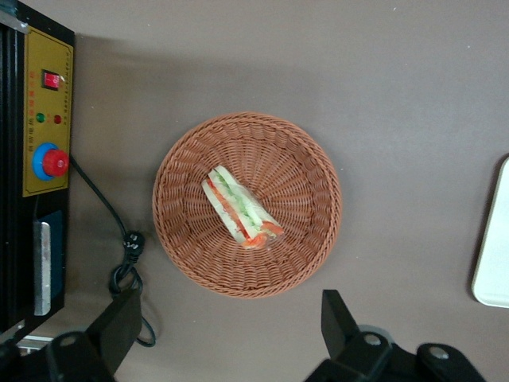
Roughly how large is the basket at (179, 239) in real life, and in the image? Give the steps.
True size ≈ 29.2 cm
Opposite edges: (153, 205), (341, 205)
Size in pixels = 341 - 153 = 188 px
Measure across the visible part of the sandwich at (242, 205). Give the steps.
True size ≈ 5.7 cm
Opposite edges: (224, 223), (253, 196)
Size in pixels = √((253 - 224)² + (223 - 196)²) = 40 px
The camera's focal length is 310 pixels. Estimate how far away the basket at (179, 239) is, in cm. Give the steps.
Distance = focal length · true size / size in pixels = 310 · 29.2 / 188 = 48.1 cm
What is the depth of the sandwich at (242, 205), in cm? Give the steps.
Distance = focal length · true size / size in pixels = 310 · 5.7 / 40 = 44.2 cm
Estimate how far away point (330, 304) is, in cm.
13.0
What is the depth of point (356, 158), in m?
0.51
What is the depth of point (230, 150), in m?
0.50
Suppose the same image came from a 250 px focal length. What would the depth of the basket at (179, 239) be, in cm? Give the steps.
Distance = focal length · true size / size in pixels = 250 · 29.2 / 188 = 38.8 cm
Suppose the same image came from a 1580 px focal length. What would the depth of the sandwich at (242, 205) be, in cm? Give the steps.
Distance = focal length · true size / size in pixels = 1580 · 5.7 / 40 = 225.2 cm
